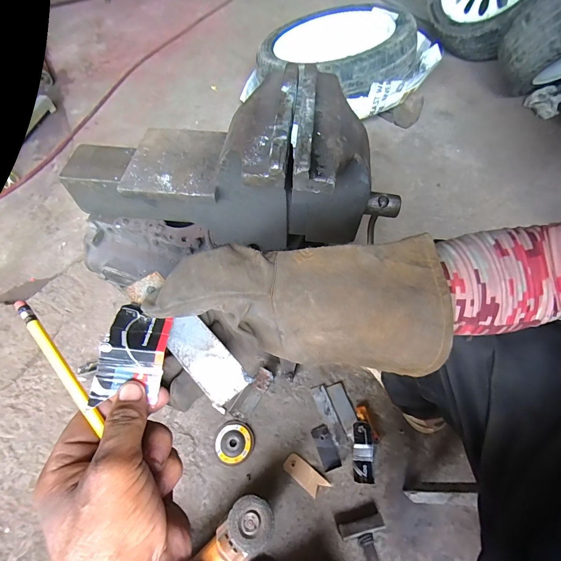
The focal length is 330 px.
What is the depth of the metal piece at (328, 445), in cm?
68.7
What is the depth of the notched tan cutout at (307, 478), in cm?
66.1
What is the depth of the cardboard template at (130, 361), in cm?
24.0
